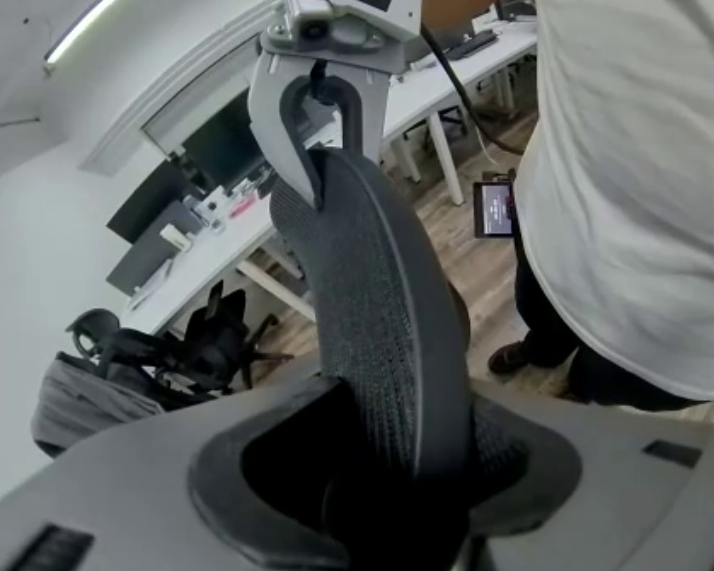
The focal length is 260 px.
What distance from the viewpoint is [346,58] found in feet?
0.46

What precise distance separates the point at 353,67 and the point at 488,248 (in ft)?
5.08

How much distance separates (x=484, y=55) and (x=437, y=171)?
1.02m

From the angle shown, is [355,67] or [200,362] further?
[200,362]

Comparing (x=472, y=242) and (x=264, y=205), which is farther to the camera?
(x=472, y=242)

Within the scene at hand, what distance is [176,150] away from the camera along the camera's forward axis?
12.450ft

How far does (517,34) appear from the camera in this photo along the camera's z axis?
1122mm

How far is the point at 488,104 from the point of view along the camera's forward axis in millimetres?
2053

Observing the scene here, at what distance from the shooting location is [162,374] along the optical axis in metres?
1.23

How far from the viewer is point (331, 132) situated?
144.5 centimetres

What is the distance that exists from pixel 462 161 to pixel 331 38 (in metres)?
2.26

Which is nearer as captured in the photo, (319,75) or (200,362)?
(319,75)

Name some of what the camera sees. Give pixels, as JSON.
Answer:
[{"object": "backrest", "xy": [370, 322]}]

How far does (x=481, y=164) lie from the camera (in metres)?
1.85

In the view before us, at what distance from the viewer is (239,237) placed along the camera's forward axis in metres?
1.26

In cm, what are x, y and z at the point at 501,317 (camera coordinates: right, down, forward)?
(75.8, 18.9, 124.0)

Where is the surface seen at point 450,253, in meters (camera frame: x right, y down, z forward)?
(0.609, -0.203, 1.588)

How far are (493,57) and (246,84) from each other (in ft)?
14.22
